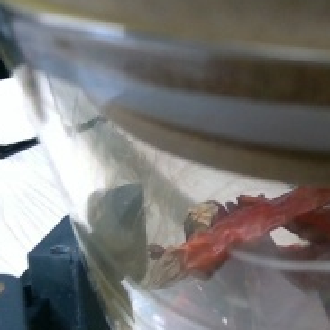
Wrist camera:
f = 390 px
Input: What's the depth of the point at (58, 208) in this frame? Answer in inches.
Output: 18.0
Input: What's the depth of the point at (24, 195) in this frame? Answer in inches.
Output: 18.6
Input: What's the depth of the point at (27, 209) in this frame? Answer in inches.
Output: 17.9
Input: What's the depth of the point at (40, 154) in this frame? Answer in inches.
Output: 21.1
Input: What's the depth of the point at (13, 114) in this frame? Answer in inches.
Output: 24.0
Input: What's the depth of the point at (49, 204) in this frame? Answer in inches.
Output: 18.2
